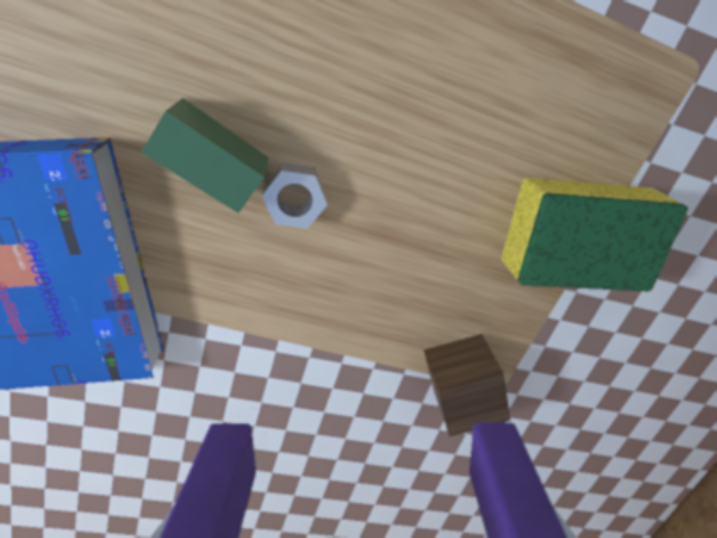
<question>How do the block near [206, 154] and the cube near [468, 384] compare, which is closer to the camera?</question>
<answer>the block</answer>
<question>The cube near [468, 384] is how far from the block near [206, 154]?</question>
<answer>0.212 m</answer>
<question>Judging from the image, how far is the sponge near [590, 234] from the nut near [291, 212]?</question>
<answer>0.175 m</answer>
<question>What is the distance between the camera and the sponge near [590, 234]?</question>
<answer>0.287 m</answer>
<question>Estimate the camera's range to the nut near [291, 212].</question>
<answer>0.289 m</answer>
<question>between the point at [16, 175] and the point at [460, 268] which is further from camera</question>
<answer>the point at [460, 268]</answer>
<question>closest to cam between the point at [172, 498] and the point at [614, 188]?</question>
<answer>the point at [614, 188]</answer>
<question>Where along the depth axis is the point at [541, 357], counting from the camera?</question>
<answer>0.375 m</answer>
